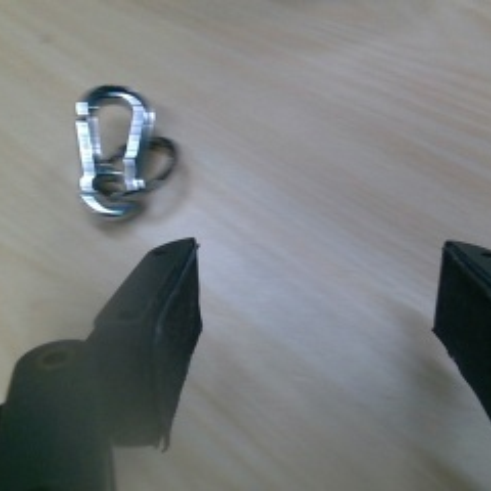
Question: Ignore everything else; how wide is the silver clip?
Answer: To fit around the silver clip, the fingers should spread 3.2 cm.

Question: What's the depth of the silver clip in this frame?
Answer: From where the picture was taken, the silver clip is about 15.4 cm away.

